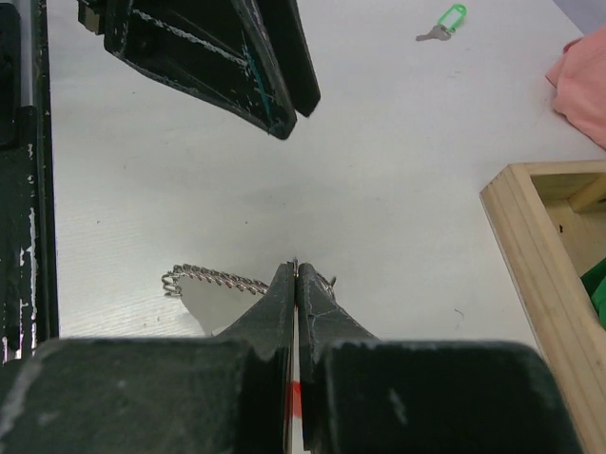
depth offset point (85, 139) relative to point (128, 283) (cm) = 5.6
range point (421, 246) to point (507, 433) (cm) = 32.0
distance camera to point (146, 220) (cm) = 31.3
